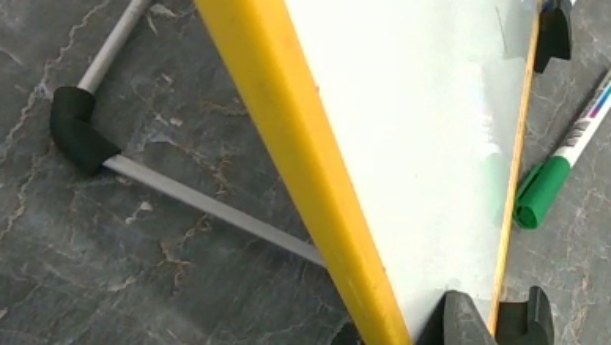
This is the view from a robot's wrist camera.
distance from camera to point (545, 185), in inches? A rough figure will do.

11

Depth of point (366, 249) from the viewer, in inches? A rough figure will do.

3

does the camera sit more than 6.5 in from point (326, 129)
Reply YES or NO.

NO.

